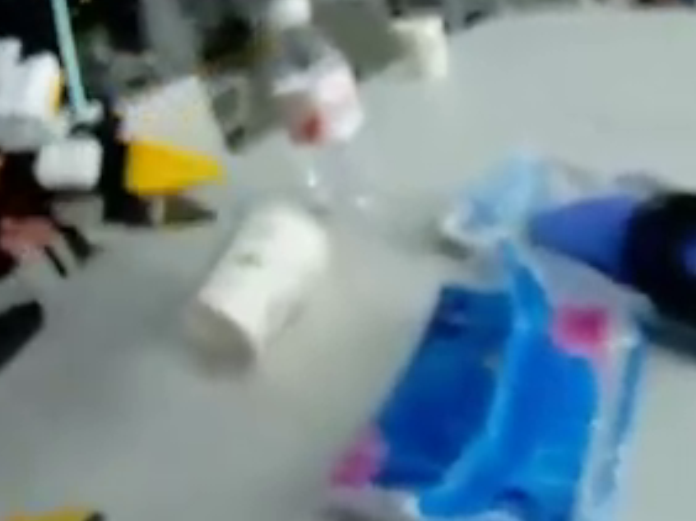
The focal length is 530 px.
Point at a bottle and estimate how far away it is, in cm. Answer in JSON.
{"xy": [317, 100], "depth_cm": 36.1}
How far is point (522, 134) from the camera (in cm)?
45.3
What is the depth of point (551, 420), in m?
0.193
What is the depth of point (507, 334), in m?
0.204
